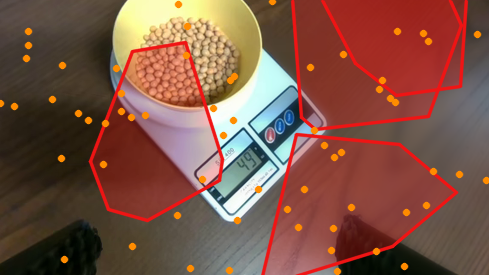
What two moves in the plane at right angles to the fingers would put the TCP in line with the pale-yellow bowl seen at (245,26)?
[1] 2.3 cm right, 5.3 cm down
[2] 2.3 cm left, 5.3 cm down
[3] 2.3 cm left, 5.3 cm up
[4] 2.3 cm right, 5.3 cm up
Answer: 4
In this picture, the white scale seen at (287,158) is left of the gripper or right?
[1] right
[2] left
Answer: 1
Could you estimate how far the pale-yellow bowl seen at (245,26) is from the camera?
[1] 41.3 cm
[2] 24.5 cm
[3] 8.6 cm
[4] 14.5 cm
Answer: 2
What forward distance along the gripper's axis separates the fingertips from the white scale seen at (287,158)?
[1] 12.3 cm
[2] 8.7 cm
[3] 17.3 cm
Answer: 3
